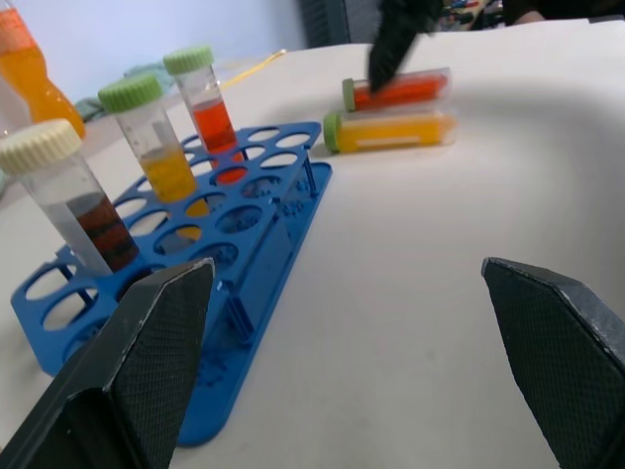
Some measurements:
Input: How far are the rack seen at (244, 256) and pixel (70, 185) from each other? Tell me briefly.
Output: roughly 0.086 meters
